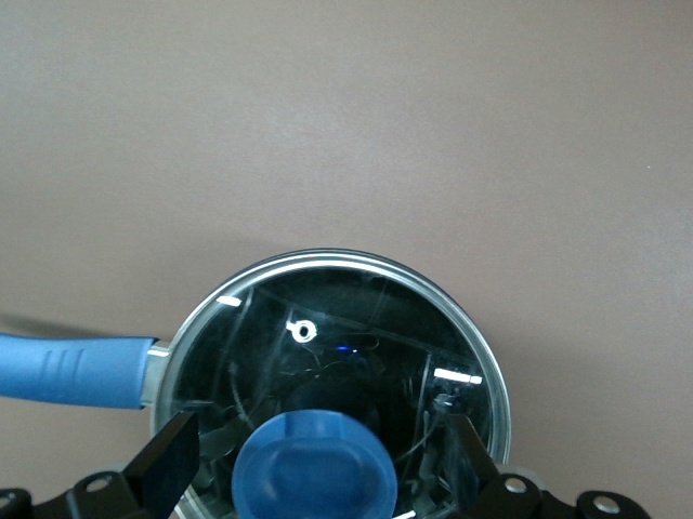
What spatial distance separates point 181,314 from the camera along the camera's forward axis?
29.0 centimetres

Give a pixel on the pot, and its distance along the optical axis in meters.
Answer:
(476, 335), 0.192 meters

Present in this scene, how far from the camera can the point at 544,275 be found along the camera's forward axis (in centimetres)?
27.7

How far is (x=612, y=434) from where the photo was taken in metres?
0.28

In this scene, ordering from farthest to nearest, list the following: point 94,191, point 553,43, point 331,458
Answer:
point 94,191 > point 553,43 > point 331,458

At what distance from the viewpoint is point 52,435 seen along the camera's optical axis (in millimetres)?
301

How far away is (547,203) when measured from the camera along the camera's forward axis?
27.4cm

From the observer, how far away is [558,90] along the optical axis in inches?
10.56

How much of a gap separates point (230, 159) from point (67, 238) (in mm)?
128

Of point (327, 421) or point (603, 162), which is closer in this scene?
point (327, 421)

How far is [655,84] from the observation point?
0.871 feet

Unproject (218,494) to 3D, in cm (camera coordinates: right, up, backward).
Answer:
(-6.4, -11.3, -20.3)

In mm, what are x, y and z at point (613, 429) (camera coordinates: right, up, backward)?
(179, -113, -283)

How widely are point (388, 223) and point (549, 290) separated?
11.6 centimetres

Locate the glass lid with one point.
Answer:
(358, 324)

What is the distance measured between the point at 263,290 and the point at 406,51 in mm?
184

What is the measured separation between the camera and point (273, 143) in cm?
27.9

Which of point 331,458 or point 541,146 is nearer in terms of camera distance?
point 331,458

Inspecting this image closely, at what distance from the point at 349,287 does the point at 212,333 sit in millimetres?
70
